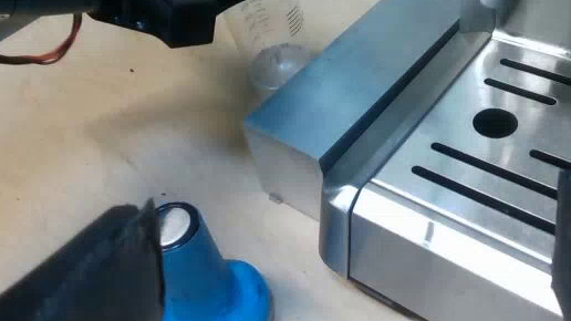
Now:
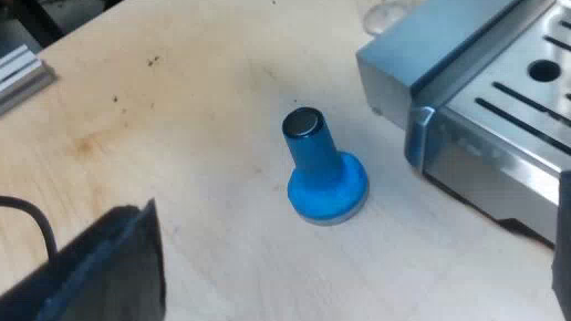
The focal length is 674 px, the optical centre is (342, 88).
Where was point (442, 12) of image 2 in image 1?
[350, 61]
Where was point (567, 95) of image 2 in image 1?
[532, 153]
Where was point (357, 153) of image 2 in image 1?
[252, 258]
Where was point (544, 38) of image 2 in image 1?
[487, 81]
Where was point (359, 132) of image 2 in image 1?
[253, 228]
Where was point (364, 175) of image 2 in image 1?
[266, 291]
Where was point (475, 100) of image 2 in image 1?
[411, 169]
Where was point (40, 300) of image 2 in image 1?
on the gripper
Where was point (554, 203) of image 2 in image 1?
[549, 309]
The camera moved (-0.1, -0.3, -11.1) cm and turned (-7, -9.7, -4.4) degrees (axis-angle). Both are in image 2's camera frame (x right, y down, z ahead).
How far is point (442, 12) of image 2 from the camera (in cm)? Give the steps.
Match in image 1: (350, 61)
Lens distortion: small
Without the rotation = (350, 61) rotated by (7, 9.7, 4.4) degrees = (472, -18)
Disparity in x = 472 − 442 = 30 px
Pixels from centre = 472 − 342 = 130 px
Depth = (focal length × move right − pixels from centre × move ahead) ÷ disparity = (674 × (-0.1) − 130 × (-11.1)) ÷ 30 = (-67.4 − (-1443)) ÷ 30 = 1375.6 ÷ 30 = 45.9 cm
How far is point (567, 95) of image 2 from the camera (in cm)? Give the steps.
Match in image 1: (532, 153)
Lens distortion: small
Without the rotation = (532, 153) rotated by (7, 9.7, 4.4) degrees = (658, 92)
Disparity in x = 658 − 567 = 91 px
Pixels from centre = 658 − 342 = 316 px
Depth = (focal length × move right − pixels from centre × move ahead) ÷ disparity = (674 × (-0.1) − 316 × (-11.1)) ÷ 91 = (-67.4 − (-3507.6)) ÷ 91 = 3440.2 ÷ 91 = 37.8 cm
